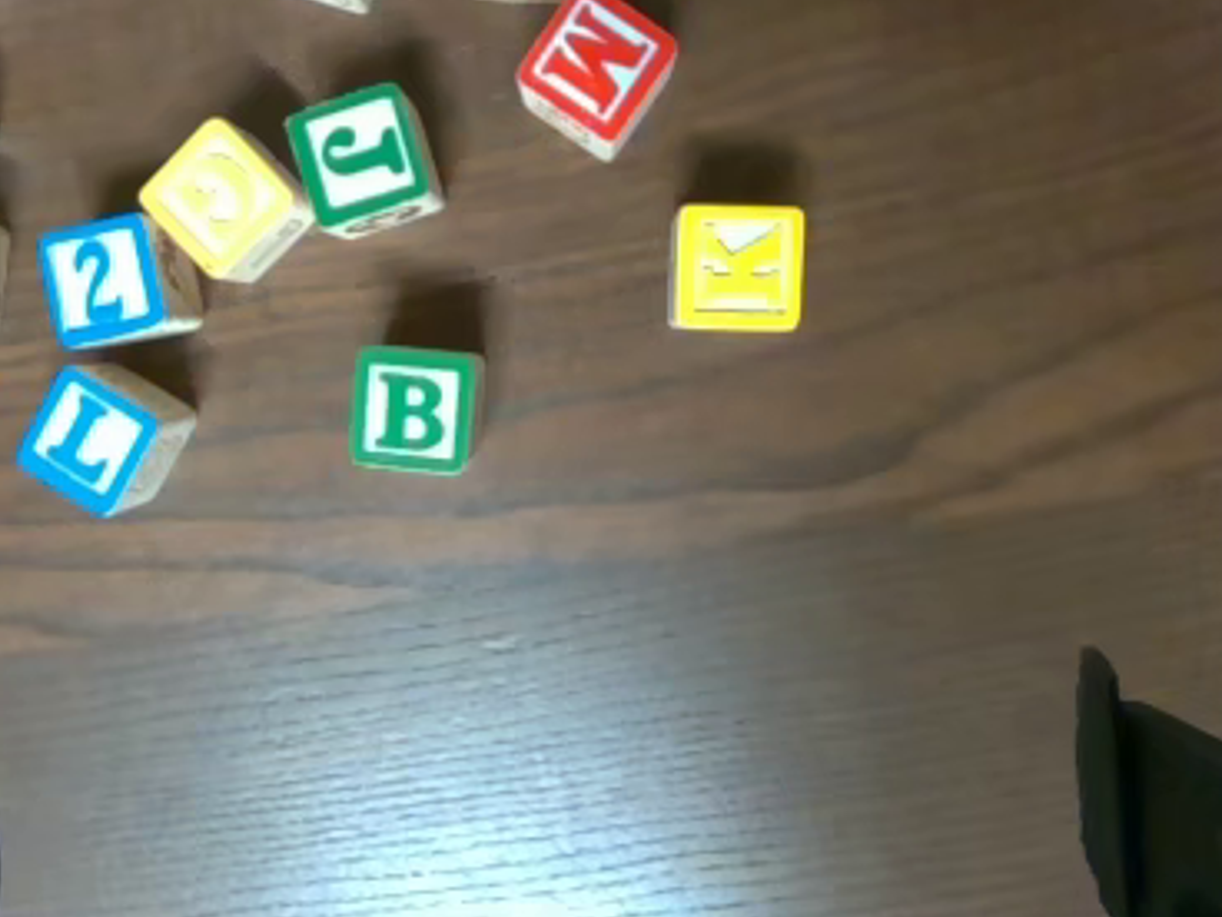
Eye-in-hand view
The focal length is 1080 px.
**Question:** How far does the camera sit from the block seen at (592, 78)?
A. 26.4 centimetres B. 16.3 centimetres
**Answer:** A

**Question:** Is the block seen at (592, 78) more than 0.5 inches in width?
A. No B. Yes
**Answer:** B

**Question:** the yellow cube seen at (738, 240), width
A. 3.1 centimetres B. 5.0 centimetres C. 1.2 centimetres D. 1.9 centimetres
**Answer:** A

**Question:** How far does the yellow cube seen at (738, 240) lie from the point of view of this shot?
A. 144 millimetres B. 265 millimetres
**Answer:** B

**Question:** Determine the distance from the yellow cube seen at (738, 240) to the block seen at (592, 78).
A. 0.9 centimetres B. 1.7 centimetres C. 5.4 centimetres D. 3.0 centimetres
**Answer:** C

